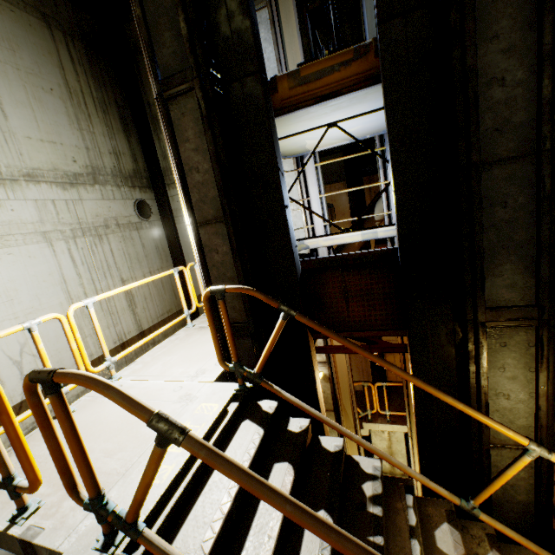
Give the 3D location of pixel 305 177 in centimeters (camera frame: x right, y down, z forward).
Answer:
(69, -246, 680)

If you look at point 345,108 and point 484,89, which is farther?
point 345,108

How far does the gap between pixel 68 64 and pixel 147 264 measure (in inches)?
253

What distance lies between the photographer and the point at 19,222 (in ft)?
22.2

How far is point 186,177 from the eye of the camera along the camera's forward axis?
11.2 ft

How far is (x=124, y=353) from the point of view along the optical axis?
4.57 m

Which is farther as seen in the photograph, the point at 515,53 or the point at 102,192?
the point at 102,192

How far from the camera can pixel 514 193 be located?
8.12ft

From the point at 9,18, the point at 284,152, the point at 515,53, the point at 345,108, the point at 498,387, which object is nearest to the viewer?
the point at 515,53

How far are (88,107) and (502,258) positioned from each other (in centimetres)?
1150

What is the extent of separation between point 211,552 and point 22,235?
8.10 m

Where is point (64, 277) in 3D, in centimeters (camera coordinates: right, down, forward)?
(-584, 1, 761)

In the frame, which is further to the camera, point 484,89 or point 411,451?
point 411,451

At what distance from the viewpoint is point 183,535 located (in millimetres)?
2146

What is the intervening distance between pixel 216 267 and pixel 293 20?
6.09 metres

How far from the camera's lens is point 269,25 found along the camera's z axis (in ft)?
20.6

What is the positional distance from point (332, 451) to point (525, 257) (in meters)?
2.82

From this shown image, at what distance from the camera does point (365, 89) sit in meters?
3.30

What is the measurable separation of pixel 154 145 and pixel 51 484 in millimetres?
11103

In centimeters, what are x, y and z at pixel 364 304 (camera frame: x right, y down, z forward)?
(120, 38, 381)

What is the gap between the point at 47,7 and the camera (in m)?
7.96

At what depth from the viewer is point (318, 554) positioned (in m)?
2.27

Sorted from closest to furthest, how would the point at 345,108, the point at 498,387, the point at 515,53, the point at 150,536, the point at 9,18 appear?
the point at 150,536 → the point at 515,53 → the point at 498,387 → the point at 345,108 → the point at 9,18
